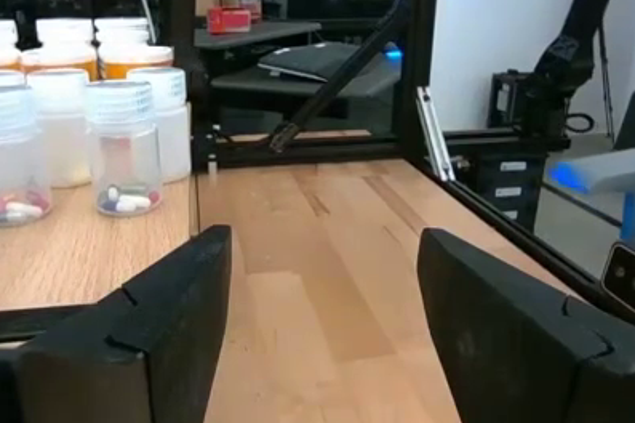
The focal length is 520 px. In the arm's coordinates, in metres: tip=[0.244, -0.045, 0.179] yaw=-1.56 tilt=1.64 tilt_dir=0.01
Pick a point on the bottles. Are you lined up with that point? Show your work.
Bottles: at (21, 141)
Where the gripper would land if it went straight down: below the image
Error right in the image ~ -0.128 m
Error up in the image ~ 0.126 m
Image right, in the arm's axes = (cos(yaw), sin(yaw)) = (cos(-1.56), sin(-1.56)) = (0.011, -1.000)
Image up, in the arm's axes = (-sin(yaw), cos(yaw)) = (1.000, 0.011)
Move = error right * image right + error up * image up = -0.128 * (0.011, -1.000) + 0.126 * (1.000, 0.011) = (0.125, 0.129) m
Target = tip + move = (0.244, -0.045) + (0.125, 0.129) = (0.369, 0.084) m
Distance to move = sqrt(0.125**2 + 0.129**2) = 0.180 m
Lined up (within 0.02 m)? 0.180 >= 0.02, so no
